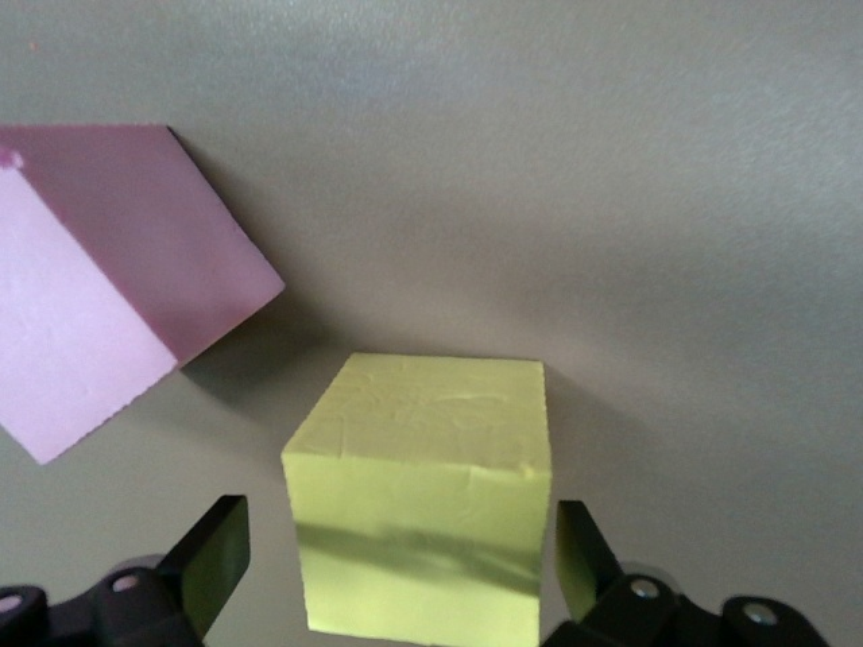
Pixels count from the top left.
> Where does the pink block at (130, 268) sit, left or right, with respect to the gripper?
Left.
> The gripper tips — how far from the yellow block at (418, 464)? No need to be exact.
0.06 m.
